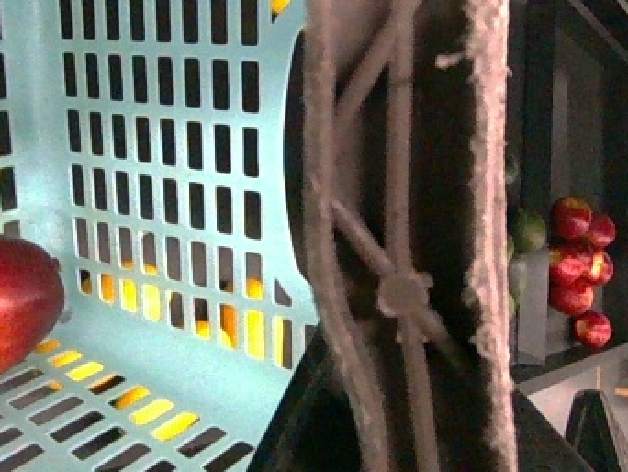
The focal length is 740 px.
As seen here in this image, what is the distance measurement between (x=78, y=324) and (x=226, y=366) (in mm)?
89

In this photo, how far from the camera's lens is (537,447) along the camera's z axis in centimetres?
7.8

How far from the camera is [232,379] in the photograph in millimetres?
327

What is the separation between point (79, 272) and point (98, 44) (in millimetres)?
118

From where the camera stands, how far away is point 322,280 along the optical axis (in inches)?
2.72

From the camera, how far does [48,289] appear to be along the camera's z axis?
31.4cm

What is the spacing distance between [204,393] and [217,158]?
10.3cm

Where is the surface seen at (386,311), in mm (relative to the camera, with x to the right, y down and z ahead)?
(7, 7, 71)

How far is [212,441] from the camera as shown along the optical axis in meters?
0.307

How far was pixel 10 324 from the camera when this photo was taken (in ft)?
0.976

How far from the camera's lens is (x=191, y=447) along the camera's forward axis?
11.89 inches

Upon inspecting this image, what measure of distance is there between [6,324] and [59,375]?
0.169 ft

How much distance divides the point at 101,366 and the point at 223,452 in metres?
0.083

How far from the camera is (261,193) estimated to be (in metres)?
0.296

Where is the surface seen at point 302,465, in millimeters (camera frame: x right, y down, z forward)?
(-1, 23, 75)

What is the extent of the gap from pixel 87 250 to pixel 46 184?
0.039 meters

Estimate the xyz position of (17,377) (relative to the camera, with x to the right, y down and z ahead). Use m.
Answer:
(-0.133, 0.063, 0.335)

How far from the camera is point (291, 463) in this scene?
7.5 cm
